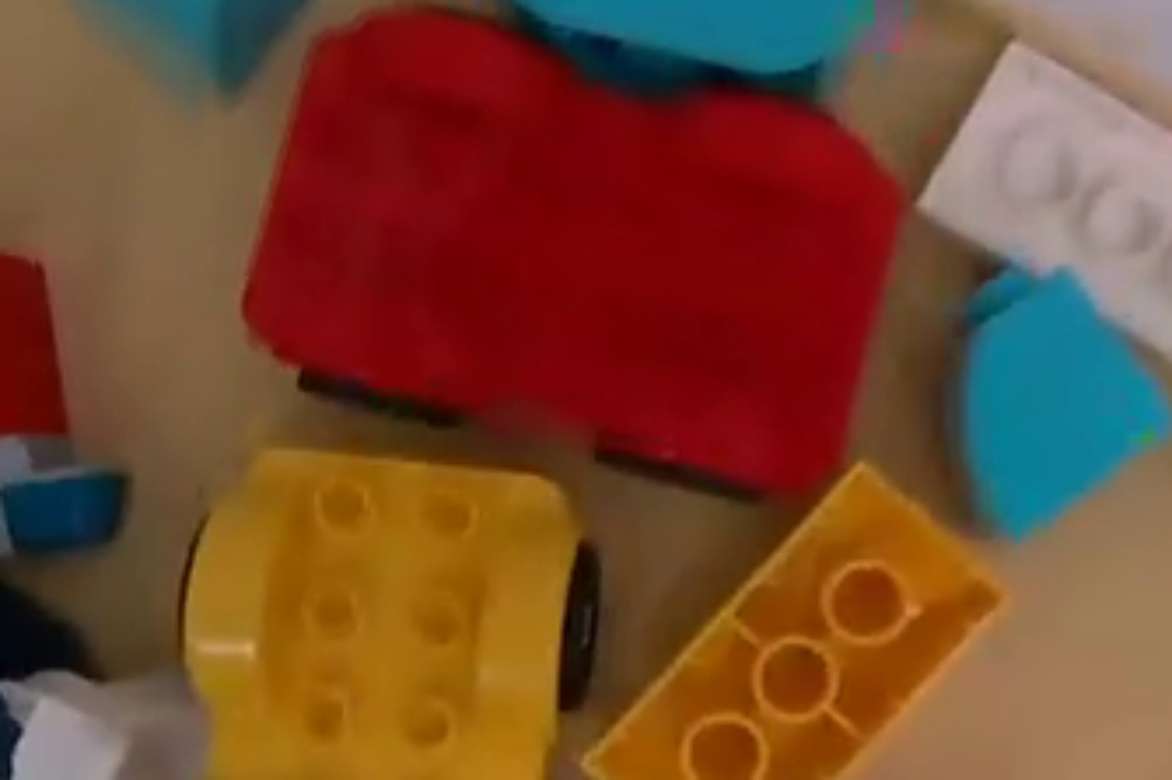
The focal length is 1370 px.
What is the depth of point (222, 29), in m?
0.216
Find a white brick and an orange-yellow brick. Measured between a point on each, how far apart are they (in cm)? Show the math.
White brick: at (1131, 222), depth ≈ 22.7 cm
Orange-yellow brick: at (795, 680), depth ≈ 21.5 cm
Difference in the image plane ≈ 9.3 cm
Depth difference = 22.7 − 21.5 = 1.2 cm
Distance = √(difference in the image plane² + depth difference²) = √(9.3² + 1.2²) = 9.4 cm
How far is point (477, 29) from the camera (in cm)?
20.7
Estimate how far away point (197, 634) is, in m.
0.203
